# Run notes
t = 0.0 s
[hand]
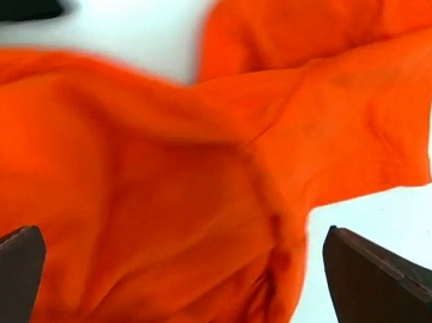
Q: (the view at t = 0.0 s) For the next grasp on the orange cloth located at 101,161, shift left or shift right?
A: Left.
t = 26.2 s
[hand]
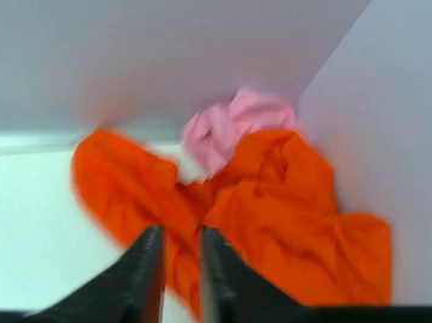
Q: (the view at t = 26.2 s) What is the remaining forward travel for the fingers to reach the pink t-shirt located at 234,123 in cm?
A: 29.0cm.
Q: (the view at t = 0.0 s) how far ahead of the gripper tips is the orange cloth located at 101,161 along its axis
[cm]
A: 8.5cm.
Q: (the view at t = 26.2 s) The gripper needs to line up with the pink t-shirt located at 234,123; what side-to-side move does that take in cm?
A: 5.7cm to the right.
